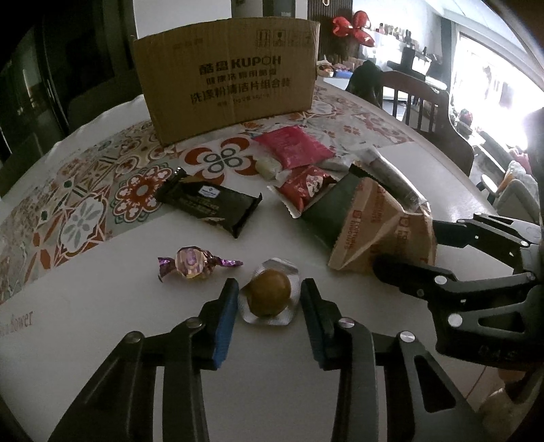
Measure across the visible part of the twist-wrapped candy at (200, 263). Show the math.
Actual size ≈ 1.9 cm
Endpoints: (199, 247), (201, 278)
Apparent size = √((201 − 199)² + (278 − 247)²) = 31 px
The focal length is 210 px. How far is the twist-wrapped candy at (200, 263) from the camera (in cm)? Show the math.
Depth = focal length × actual size ÷ apparent size = 210 × 1.9 ÷ 31 = 12.9 cm
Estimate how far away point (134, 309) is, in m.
0.12
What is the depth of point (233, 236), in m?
0.15
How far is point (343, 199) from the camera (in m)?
0.15
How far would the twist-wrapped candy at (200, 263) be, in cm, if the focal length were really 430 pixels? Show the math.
Depth = focal length × actual size ÷ apparent size = 430 × 1.9 ÷ 31 = 26.4 cm
